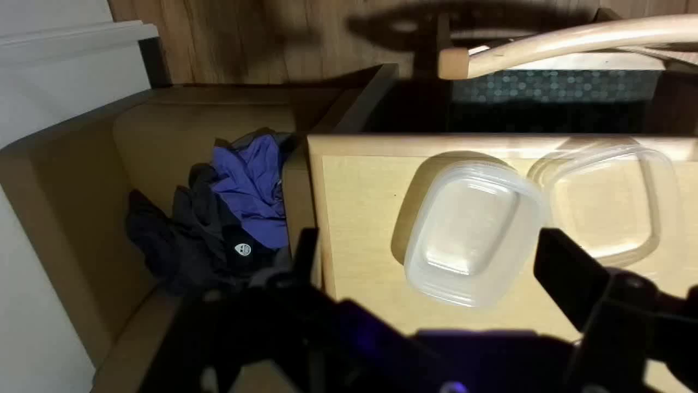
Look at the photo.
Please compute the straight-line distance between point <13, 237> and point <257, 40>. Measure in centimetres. 85.7 cm
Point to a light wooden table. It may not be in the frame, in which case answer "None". <359, 228>
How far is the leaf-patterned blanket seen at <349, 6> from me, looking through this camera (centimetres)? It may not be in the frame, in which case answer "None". None
